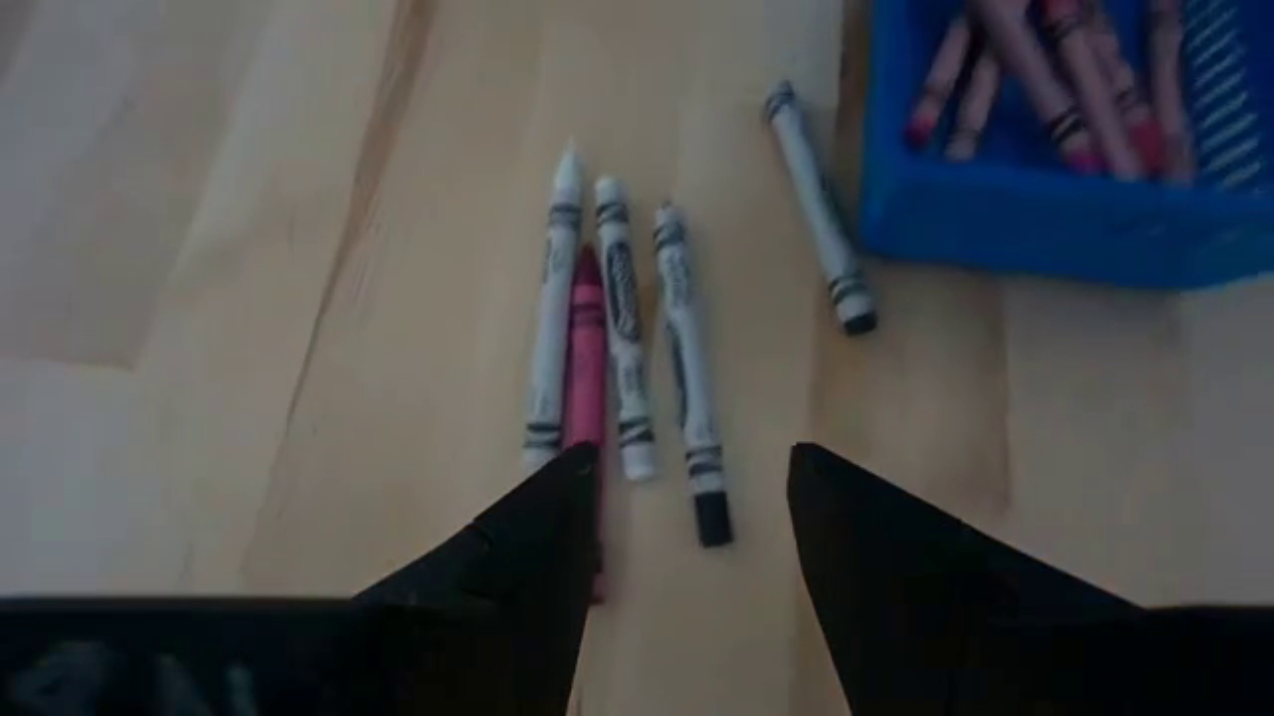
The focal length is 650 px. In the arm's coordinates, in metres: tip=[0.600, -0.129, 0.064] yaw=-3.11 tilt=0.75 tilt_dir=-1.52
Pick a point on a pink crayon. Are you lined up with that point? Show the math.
Pink crayon: pixel (586, 355)
Where the gripper would land if lowered straight down: (689, 521)
Error right in the image ≈ -0.026 m
Error up in the image ≈ 0.041 m
Image right, in the arm's axes = (cos(yaw), sin(yaw)) = (cos(-3.11), sin(-3.11)) = (-1.000, -0.032)
Image up, in the arm's axes = (-sin(yaw), cos(yaw)) = (0.032, -1.000)
Move = error right × image right + error up × image up = -0.026 × (-1.000, -0.032) + 0.041 × (0.032, -1.000) = (0.027, -0.040) m
New position = tip + move = (0.600, -0.129) + (0.027, -0.040) = (0.627, -0.169) m
Length of the move = √(0.027² + (-0.040)²) = 0.048 m
Lined up (within 0.02 m)? 0.048 ≥ 0.02, so no
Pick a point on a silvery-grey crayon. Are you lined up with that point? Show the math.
Silvery-grey crayon: pixel (705, 466)
Where the gripper would land if lowered straight down: (689, 521)
Error right in the image ≈ 0.003 m
Error up in the image ≈ 0.012 m
Image right, in the arm's axes = (cos(yaw), sin(yaw)) = (cos(-3.11), sin(-3.11)) = (-1.000, -0.032)
Image up, in the arm's axes = (-sin(yaw), cos(yaw)) = (0.032, -1.000)
Move = error right × image right + error up × image up = 0.003 × (-1.000, -0.032) + 0.012 × (0.032, -1.000) = (-0.003, -0.012) m
New position = tip + move = (0.600, -0.129) + (-0.003, -0.012) = (0.597, -0.141) m
Length of the move = √((-0.003)² + (-0.012)²) = 0.012 m
Lined up (within 0.02 m)? 0.012 < 0.02, so yes
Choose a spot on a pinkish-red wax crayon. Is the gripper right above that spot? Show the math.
Pinkish-red wax crayon: pixel (948, 60)
Where the gripper would land if lowered straight down: (689, 521)
Error right in the image ≈ 0.077 m
Error up in the image ≈ 0.128 m
Image right, in the arm's axes = (cos(yaw), sin(yaw)) = (cos(-3.11), sin(-3.11)) = (-1.000, -0.032)
Image up, in the arm's axes = (-sin(yaw), cos(yaw)) = (0.032, -1.000)
Move = error right × image right + error up × image up = 0.077 × (-1.000, -0.032) + 0.128 × (0.032, -1.000) = (-0.073, -0.130) m
New position = tip + move = (0.600, -0.129) + (-0.073, -0.130) = (0.527, -0.259) m
Length of the move = √((-0.073)² + (-0.130)²) = 0.149 m
Lined up (within 0.02 m)? 0.149 ≥ 0.02, so no
